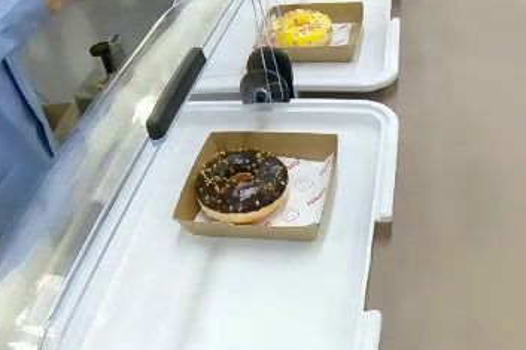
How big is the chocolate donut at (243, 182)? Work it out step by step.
Physical size ≈ 9.0 cm
Edges: (195, 186), (286, 186)
Apparent size = 286 − 195 = 91 px
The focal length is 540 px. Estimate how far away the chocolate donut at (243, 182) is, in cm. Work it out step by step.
Distance from the camera = focal length × physical size ÷ apparent size = 540 × 9.0 ÷ 91 = 53.4 cm
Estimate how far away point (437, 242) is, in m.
0.482
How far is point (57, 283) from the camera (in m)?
0.270
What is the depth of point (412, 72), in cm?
67.2
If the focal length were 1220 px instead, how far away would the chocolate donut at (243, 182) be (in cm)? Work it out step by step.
Distance from the camera = focal length × physical size ÷ apparent size = 1220 × 9.0 ÷ 91 = 120.7 cm
